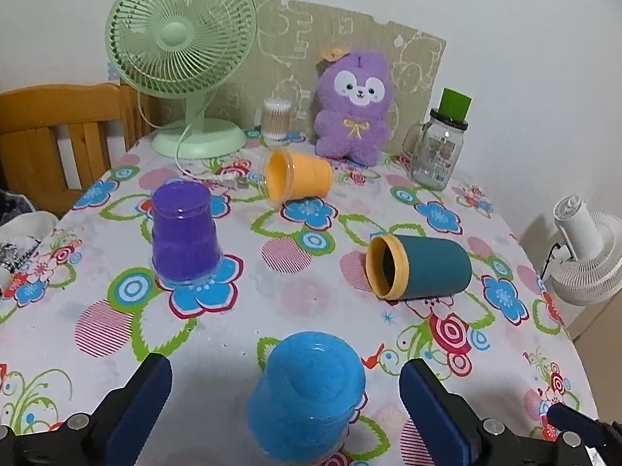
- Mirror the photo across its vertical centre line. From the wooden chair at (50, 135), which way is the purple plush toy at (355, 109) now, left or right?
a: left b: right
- a: left
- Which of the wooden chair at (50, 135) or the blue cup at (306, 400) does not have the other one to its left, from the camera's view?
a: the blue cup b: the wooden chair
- b: the wooden chair
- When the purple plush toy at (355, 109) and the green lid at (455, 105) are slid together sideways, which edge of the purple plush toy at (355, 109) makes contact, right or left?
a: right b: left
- a: right
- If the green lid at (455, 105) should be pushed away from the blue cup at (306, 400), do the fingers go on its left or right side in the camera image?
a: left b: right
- a: left
